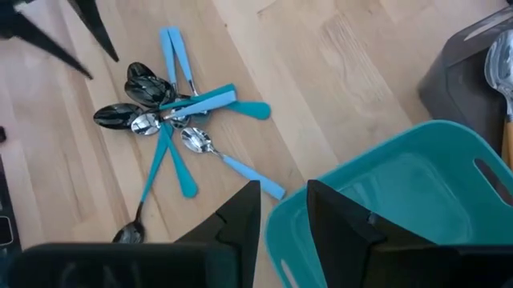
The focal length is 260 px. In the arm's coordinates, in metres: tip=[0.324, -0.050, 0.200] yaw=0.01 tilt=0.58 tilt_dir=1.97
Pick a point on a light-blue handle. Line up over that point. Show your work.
Light-blue handle: pixel (269, 185)
Spot straight below the gripper: (308, 191)
Gap right in the picture ≈ -0.046 m
Gap up in the picture ≈ 0.006 m
Picture right, in the arm's axes = (cos(yaw), sin(yaw)) = (cos(0.01), sin(0.01)) = (1.000, 0.010)
Picture up, in the arm's axes = (-sin(yaw), cos(yaw)) = (-0.010, 1.000)
Move = gap right × picture right + gap up × picture up = -0.046 × (1.000, 0.010) + 0.006 × (-0.010, 1.000) = (-0.046, 0.006) m
Target = tip + move = (0.324, -0.050) + (-0.046, 0.006) = (0.278, -0.044) m
Length of the move = √((-0.046)² + 0.006²) = 0.046 m
Already lined up (within 0.02 m)? 0.046 ≥ 0.02, so no
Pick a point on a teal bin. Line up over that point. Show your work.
Teal bin: pixel (415, 180)
Spot straight below the gripper: (308, 191)
Gap right in the picture ≈ 0.117 m
Gap up in the picture ≈ 0.012 m
Picture right, in the arm's axes = (cos(yaw), sin(yaw)) = (cos(0.01), sin(0.01)) = (1.000, 0.010)
Picture up, in the arm's axes = (-sin(yaw), cos(yaw)) = (-0.010, 1.000)
Move = gap right × picture right + gap up × picture up = 0.117 × (1.000, 0.010) + 0.012 × (-0.010, 1.000) = (0.117, 0.013) m
Target = tip + move = (0.324, -0.050) + (0.117, 0.013) = (0.441, -0.037) m
Length of the move = √(0.117² + 0.013²) = 0.118 m
Already lined up (within 0.02 m)? 0.118 ≥ 0.02, so no
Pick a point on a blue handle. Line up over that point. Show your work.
Blue handle: pixel (166, 45)
Spot straight below the gripper: (308, 191)
Gap right in the picture ≈ -0.197 m
Gap up in the picture ≈ 0.208 m
Picture right, in the arm's axes = (cos(yaw), sin(yaw)) = (cos(0.01), sin(0.01)) = (1.000, 0.010)
Picture up, in the arm's axes = (-sin(yaw), cos(yaw)) = (-0.010, 1.000)
Move = gap right × picture right + gap up × picture up = -0.197 × (1.000, 0.010) + 0.208 × (-0.010, 1.000) = (-0.199, 0.206) m
Target = tip + move = (0.324, -0.050) + (-0.199, 0.206) = (0.125, 0.156) m
Length of the move = √((-0.199)² + 0.206²) = 0.286 m
Already lined up (within 0.02 m)? 0.286 ≥ 0.02, so no
